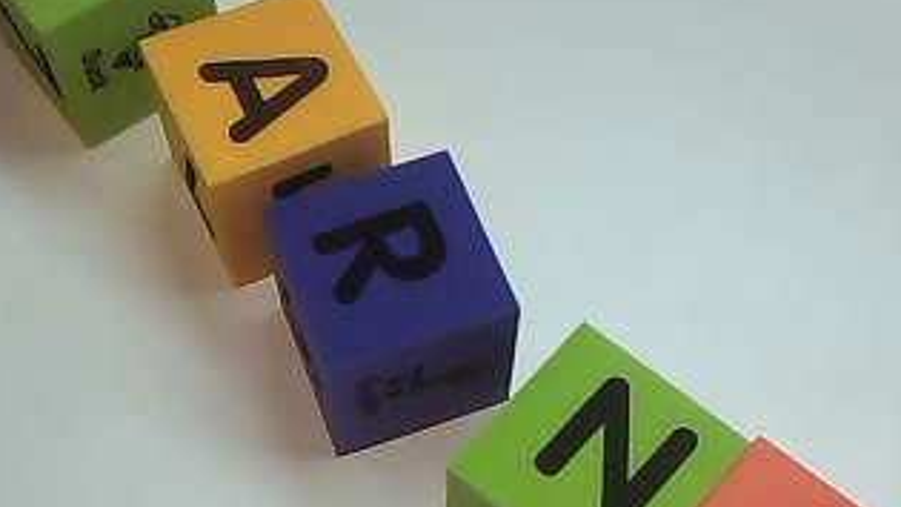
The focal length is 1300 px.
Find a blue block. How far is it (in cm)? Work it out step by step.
Location: (399, 296)
Endpoints: (358, 178), (439, 423)
Apparent size = sqrt((439 - 358)^2 + (423 - 178)^2) = 258 px
True size: about 6.8 cm
Distance = focal length * true size / apparent size = 1300 * 6.8 / 258 = 34.3 cm
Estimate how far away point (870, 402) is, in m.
0.362
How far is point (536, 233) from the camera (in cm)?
38.3
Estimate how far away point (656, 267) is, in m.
0.379
